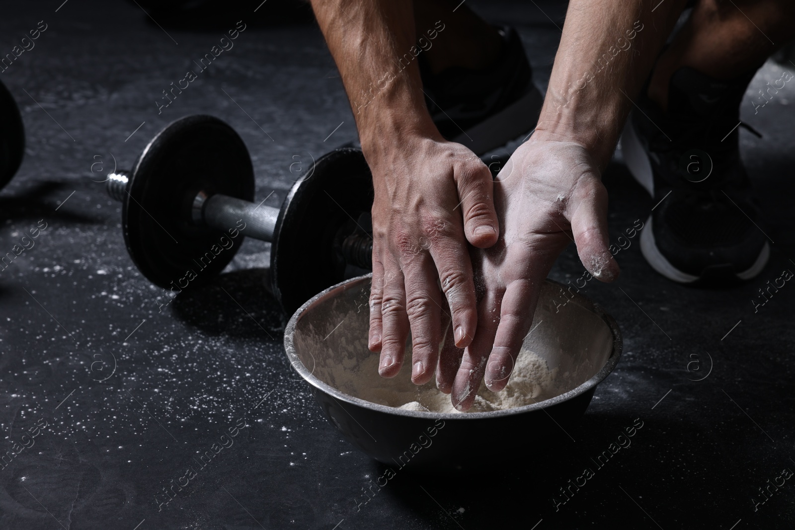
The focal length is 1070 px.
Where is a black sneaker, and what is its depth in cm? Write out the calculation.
Location: (695, 182)
Endpoints: (678, 71), (711, 282)
Size in pixels = sqrt((711 - 678)^2 + (282 - 71)^2) = 214 px
True size ≈ 20.5 cm
Distance = focal length * true size / size in pixels = 1070 * 20.5 / 214 = 102.5 cm
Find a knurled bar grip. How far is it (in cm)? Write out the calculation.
Location: (238, 212)
Endpoints: (203, 206), (275, 225)
Size in pixels = sqrt((275 - 203)^2 + (225 - 206)^2) = 74 px
True size ≈ 6.6 cm
Distance = focal length * true size / size in pixels = 1070 * 6.6 / 74 = 95.4 cm
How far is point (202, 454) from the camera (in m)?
0.798
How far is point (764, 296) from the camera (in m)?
0.972
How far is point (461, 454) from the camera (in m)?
0.711
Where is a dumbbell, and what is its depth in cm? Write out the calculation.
Location: (221, 204)
Endpoints: (107, 188), (495, 169)
Size in pixels = sqrt((495 - 107)^2 + (188 - 169)^2) = 388 px
True size ≈ 34.7 cm
Distance = focal length * true size / size in pixels = 1070 * 34.7 / 388 = 95.7 cm
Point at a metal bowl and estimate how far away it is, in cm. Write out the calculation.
Location: (449, 430)
Endpoints: (294, 368), (599, 382)
Size in pixels = sqrt((599 - 294)^2 + (382 - 368)^2) = 305 px
True size ≈ 20.7 cm
Distance = focal length * true size / size in pixels = 1070 * 20.7 / 305 = 72.6 cm
